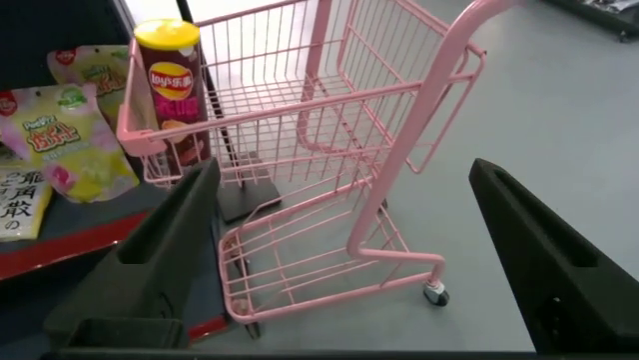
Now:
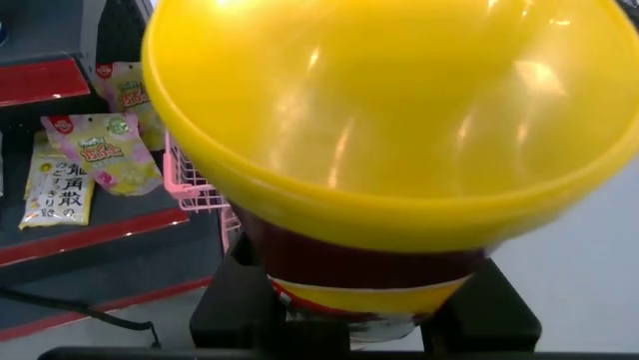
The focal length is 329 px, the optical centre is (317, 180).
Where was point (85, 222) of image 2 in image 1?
[33, 236]
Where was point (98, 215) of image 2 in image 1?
[51, 228]
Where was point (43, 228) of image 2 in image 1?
out of view
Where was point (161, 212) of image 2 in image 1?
[131, 216]
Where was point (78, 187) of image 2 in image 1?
[29, 195]
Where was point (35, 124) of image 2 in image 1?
out of view
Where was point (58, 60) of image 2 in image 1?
out of view
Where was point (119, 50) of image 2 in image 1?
[84, 33]
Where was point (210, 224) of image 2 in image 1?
[205, 260]
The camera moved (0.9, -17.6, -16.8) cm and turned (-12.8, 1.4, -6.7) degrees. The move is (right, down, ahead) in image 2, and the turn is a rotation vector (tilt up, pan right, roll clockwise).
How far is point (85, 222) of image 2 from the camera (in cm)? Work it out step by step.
Match in image 1: (33, 236)
Lens distortion: small
Corrected for the turn = (33, 236) rotated by (12.8, -1.4, 6.7) degrees = (19, 128)
Shift in y = 128 - 222 = -94 px
Pixels from centre = 128 - 180 = -52 px
Depth = (focal length * move down - pixels from centre * move ahead) / shift = (329 * (-17.6) - (-52) * (-16.8)) / (-94) = (-5790.4 - 873.6) / (-94) = -6664 / (-94) = 70.9 cm
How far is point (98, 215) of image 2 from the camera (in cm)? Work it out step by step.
Match in image 1: (51, 228)
Lens distortion: small
Corrected for the turn = (51, 228) rotated by (12.8, -1.4, 6.7) degrees = (37, 122)
Shift in y = 122 - 215 = -93 px
Pixels from centre = 122 - 180 = -58 px
Depth = (focal length * move down - pixels from centre * move ahead) / shift = (329 * (-17.6) - (-58) * (-16.8)) / (-93) = (-5790.4 - 974.4) / (-93) = -6764.8 / (-93) = 72.7 cm
